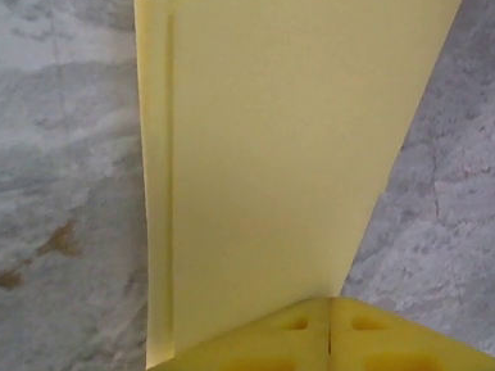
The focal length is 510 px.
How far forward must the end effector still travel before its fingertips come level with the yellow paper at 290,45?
7 mm

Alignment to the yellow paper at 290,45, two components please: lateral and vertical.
6 mm to the left, 51 mm up

